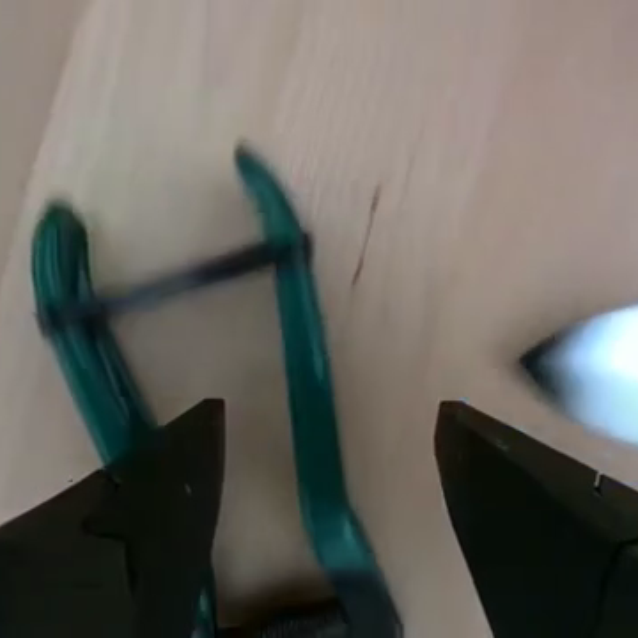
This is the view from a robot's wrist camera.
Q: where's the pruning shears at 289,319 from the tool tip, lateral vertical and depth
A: left by 0.3 inches / up by 0.6 inches / forward by 0.7 inches
